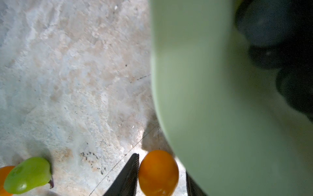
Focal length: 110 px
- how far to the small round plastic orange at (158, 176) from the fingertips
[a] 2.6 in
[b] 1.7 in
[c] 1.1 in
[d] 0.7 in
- d
